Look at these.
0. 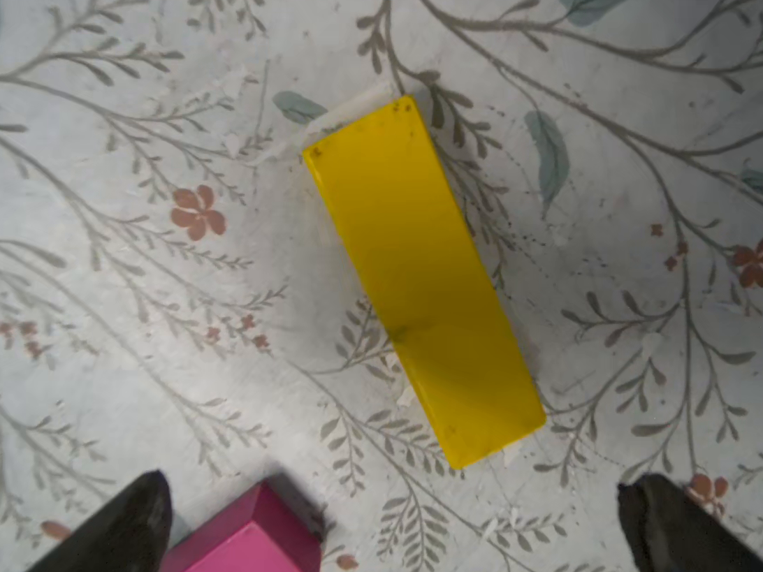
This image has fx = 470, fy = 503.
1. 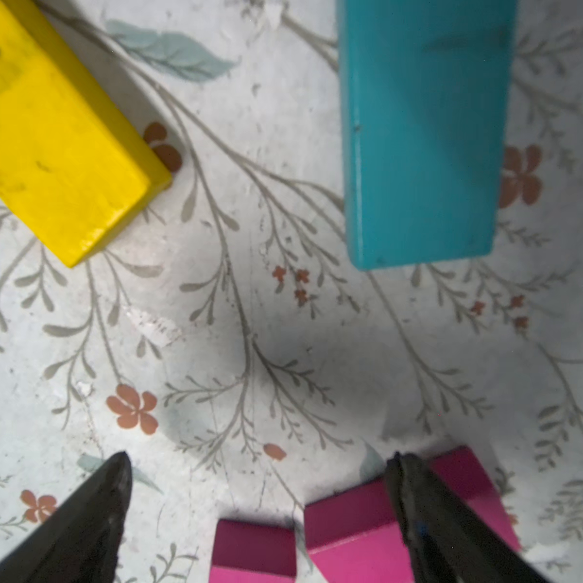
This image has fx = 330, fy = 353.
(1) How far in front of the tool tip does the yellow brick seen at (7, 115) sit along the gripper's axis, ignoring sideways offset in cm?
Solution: Looking down the gripper's axis, the fingertips are behind the yellow brick seen at (7, 115) by 0.9 centimeters.
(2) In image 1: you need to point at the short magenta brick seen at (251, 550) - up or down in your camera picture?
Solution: Seen from the hand camera, aiming at the short magenta brick seen at (251, 550) calls for a shift down.
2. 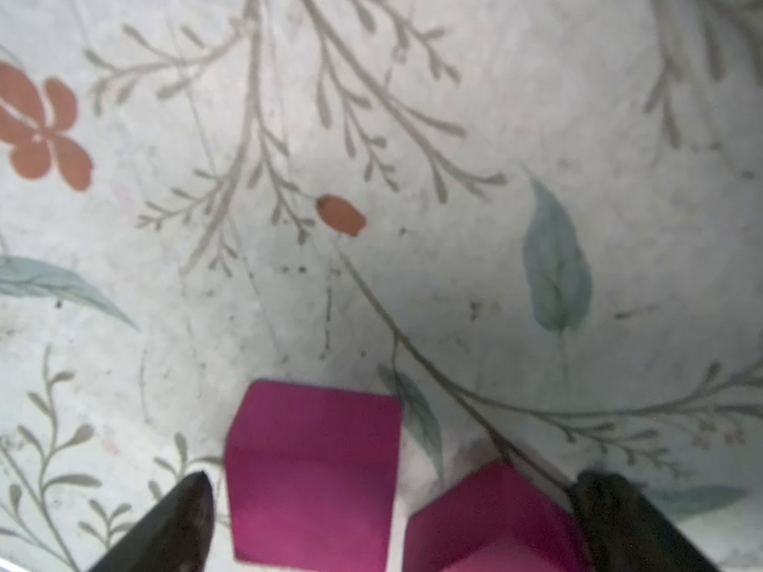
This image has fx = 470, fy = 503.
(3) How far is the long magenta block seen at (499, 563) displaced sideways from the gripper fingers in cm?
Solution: The side-to-side move that centers the gripper on the long magenta block seen at (499, 563) is 1.6 centimeters to the right.
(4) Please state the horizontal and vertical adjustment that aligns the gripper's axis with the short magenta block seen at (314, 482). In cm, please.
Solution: For the TCP to aim directly at the short magenta block seen at (314, 482), the required in-plane correction is 1.7 centimeters to the left and 1.7 centimeters up.
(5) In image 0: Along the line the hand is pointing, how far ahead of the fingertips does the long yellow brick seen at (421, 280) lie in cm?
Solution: Looking down the gripper's axis, the fingertips are behind the long yellow brick seen at (421, 280) by 3.8 centimeters.
